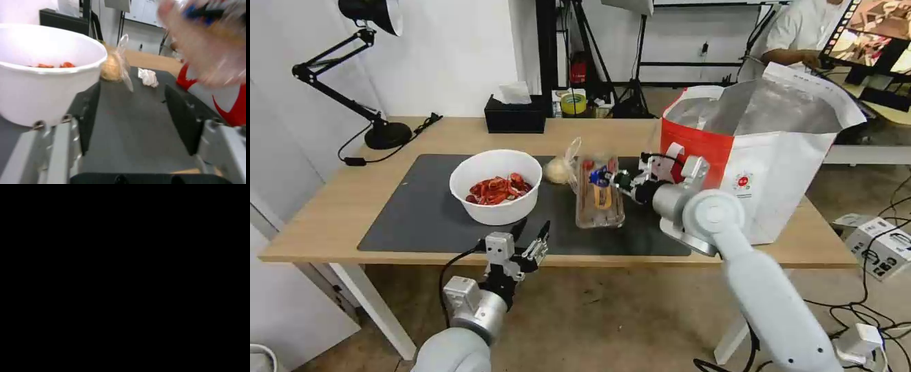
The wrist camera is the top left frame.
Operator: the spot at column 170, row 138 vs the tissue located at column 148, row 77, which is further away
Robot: The tissue located at column 148, row 77.
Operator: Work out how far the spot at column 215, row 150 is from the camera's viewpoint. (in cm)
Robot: 7.0 cm.
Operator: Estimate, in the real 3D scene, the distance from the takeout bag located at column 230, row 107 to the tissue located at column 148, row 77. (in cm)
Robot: 23.6 cm.
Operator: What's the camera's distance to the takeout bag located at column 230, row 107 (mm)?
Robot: 336 mm.
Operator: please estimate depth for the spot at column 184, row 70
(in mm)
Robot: 475 mm.
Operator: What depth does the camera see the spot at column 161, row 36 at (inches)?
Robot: 129.8 in.
